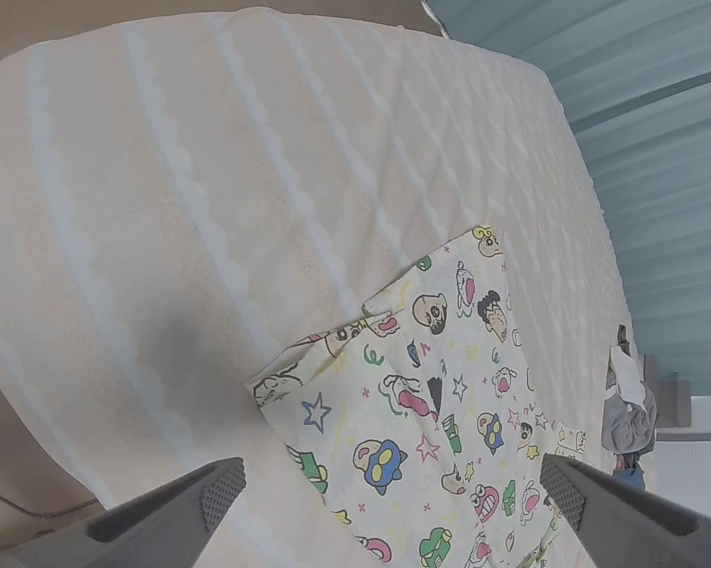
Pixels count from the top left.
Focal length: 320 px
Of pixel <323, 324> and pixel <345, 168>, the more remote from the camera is pixel <345, 168>.
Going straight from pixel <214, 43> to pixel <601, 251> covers 113.7 cm.
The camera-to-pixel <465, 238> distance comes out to 36.0 cm.
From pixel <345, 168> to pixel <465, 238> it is 16.9 cm.
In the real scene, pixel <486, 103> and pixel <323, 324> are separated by 53.3 cm, point to point.
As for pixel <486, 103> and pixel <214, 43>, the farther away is pixel <486, 103>.
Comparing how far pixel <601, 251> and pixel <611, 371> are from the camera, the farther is pixel <601, 251>.
